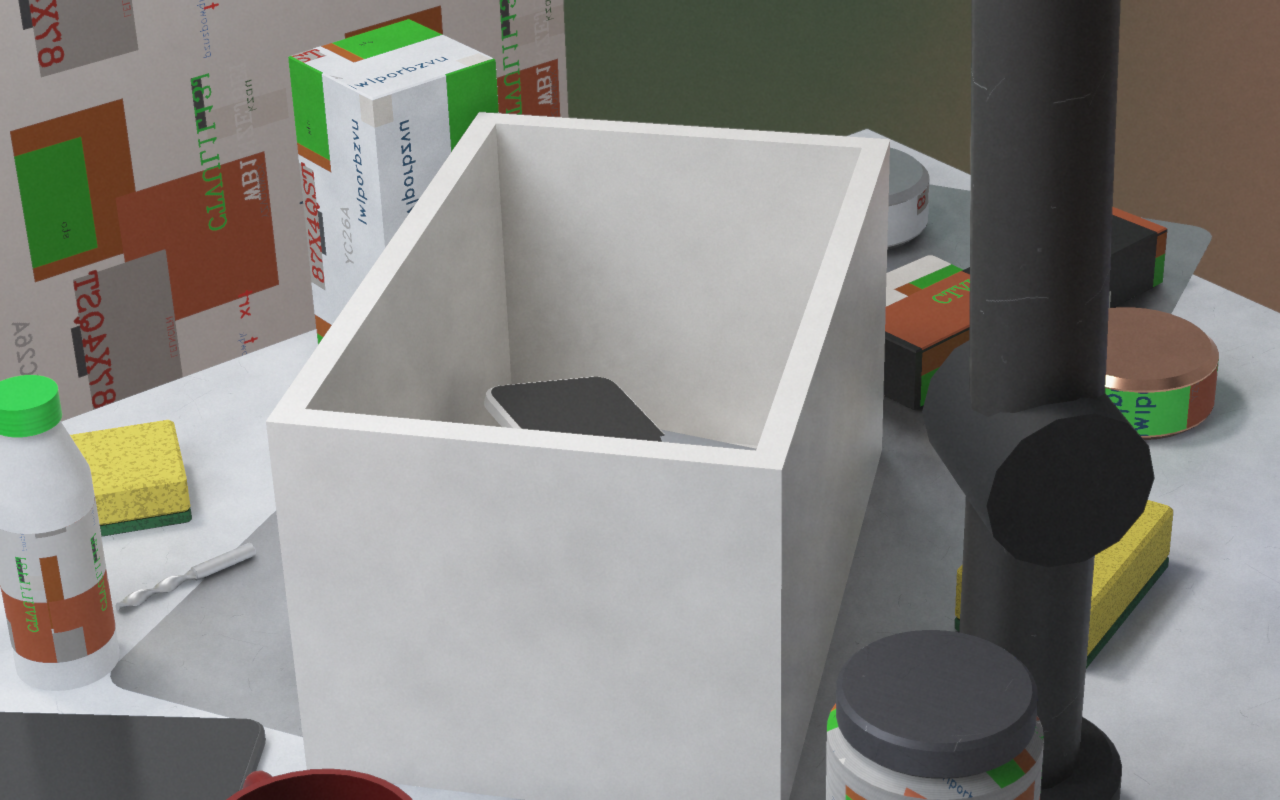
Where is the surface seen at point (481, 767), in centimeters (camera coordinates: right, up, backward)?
(-6.5, -15.0, -101.2)

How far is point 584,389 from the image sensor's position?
1155 mm

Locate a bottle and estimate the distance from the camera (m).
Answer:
(50, 545), 1.052 m

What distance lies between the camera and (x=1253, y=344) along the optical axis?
4.369ft

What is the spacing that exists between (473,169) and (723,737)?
321 mm

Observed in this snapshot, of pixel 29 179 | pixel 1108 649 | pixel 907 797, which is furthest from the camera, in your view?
pixel 29 179

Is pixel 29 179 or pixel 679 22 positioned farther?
pixel 679 22

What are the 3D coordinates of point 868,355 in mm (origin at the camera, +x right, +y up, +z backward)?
(106, 21, -1152)

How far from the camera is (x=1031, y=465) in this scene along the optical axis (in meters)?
0.868

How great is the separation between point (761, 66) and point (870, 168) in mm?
3016

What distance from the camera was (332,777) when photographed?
35.01 inches

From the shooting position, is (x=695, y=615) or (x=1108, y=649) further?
(x=1108, y=649)

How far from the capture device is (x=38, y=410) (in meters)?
1.030

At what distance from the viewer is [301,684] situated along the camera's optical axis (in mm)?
1011

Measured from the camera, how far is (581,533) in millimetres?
943

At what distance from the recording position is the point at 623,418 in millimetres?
1140

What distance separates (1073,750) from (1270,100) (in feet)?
10.350

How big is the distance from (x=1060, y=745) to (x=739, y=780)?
0.420ft
